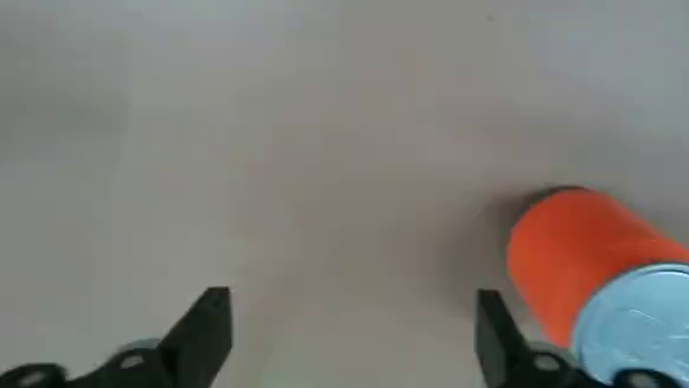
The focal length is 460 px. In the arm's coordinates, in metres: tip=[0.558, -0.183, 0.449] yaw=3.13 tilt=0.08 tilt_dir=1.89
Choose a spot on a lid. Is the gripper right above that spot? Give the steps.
Lid: at (667, 318)
Where the gripper would land: (370, 117)
Offset right in the image ≈ 0.278 m
Offset up in the image ≈ -0.162 m
Image right, in the arm's axes = (cos(yaw), sin(yaw)) = (cos(3.13), sin(3.13)) = (-1.000, 0.012)
Image up, in the arm's axes = (-sin(yaw), cos(yaw)) = (-0.012, -1.000)
Move = offset right · image right + offset up · image up = 0.278 · (-1.000, 0.012) + (-0.162) · (-0.012, -1.000) = (-0.276, 0.165) m
Target = tip + move = (0.558, -0.183) + (-0.276, 0.165) = (0.282, -0.018) m
Length of the move = √((-0.276)² + 0.165²) = 0.322 m
Lined up (within 0.02 m)? 0.322 ≥ 0.02, so no
